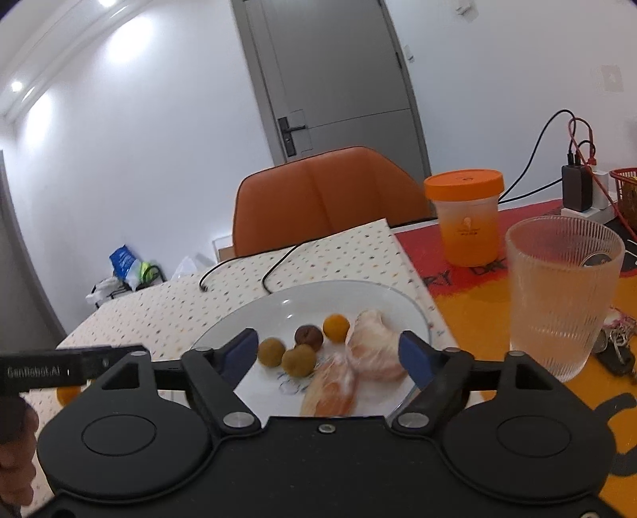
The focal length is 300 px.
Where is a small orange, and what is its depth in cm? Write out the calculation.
Location: (335, 326)
Edge pixels: (331, 341), (340, 314)
Size in the image = sqrt((340 - 331)^2 + (341 - 314)^2) = 28 px
Real size: about 2.5 cm
Distance from the camera = focal length * real size / size in the image = 300 * 2.5 / 28 = 26.8 cm
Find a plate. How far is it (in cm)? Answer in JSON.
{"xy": [268, 391], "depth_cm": 23.0}
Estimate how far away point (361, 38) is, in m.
1.377
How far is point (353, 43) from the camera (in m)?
1.392
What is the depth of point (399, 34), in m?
1.310
